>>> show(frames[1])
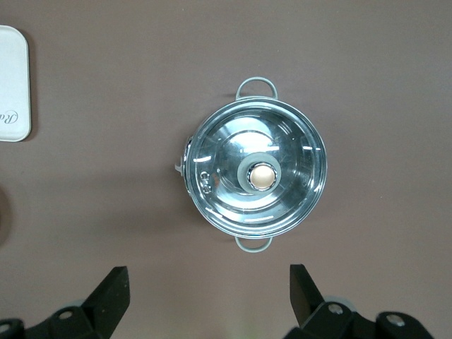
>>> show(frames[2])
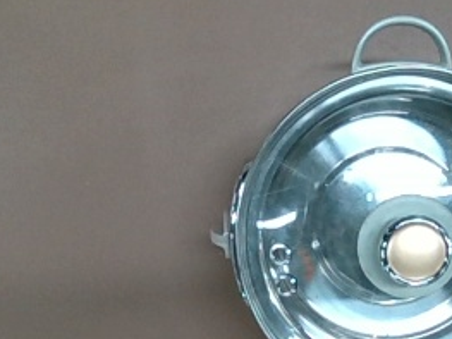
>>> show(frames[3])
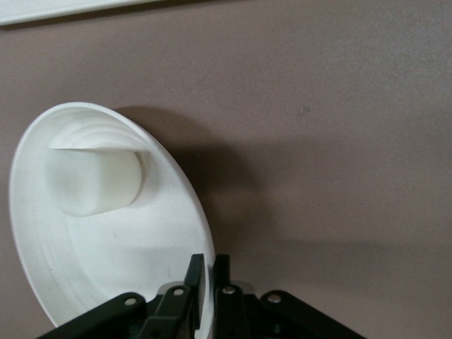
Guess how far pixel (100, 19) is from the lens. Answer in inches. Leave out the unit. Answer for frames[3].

7.4

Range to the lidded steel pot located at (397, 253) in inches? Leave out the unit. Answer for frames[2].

16.0

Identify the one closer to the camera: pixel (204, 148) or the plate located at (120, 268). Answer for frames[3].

pixel (204, 148)

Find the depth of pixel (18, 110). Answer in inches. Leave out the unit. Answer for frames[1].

21.6

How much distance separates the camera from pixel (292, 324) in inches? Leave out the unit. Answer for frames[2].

18.8

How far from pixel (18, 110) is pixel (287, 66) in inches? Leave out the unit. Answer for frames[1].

22.0

